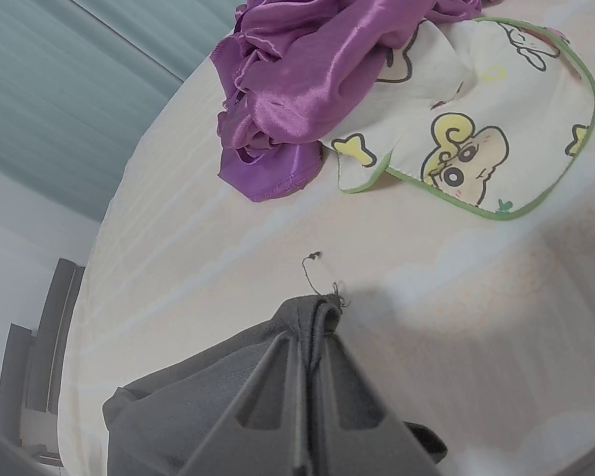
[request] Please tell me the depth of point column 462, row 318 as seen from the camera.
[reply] 3.3 inches
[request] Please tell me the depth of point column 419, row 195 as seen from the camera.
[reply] 4.4 inches
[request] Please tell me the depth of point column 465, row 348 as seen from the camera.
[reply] 3.2 inches
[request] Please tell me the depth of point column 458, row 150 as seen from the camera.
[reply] 3.5 inches
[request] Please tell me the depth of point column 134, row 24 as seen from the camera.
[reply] 35.5 inches
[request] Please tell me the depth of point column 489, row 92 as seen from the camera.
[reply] 3.2 inches
